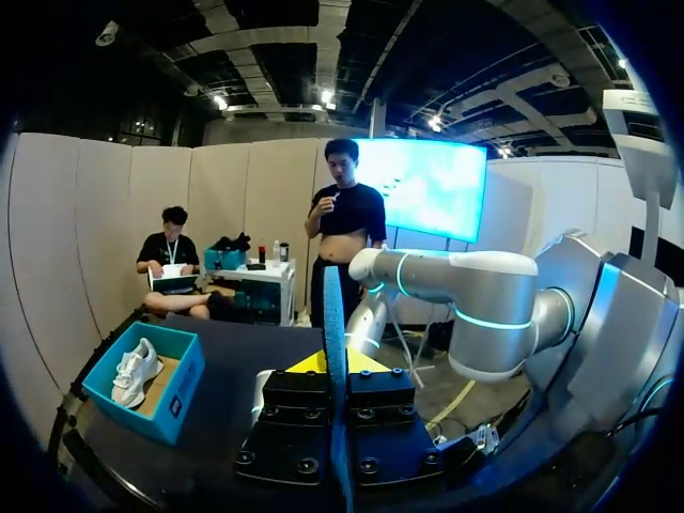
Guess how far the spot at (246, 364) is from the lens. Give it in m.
Looks like 0.710 metres.
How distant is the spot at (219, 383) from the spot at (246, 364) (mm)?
That's roughly 135 millimetres.
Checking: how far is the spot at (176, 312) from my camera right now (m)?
Estimated at 1.205 metres.
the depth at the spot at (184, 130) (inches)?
Its depth is about 174.5 inches.
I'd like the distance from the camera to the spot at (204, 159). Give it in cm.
It's 205.6 centimetres away.
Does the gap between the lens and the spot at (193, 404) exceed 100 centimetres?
Nope
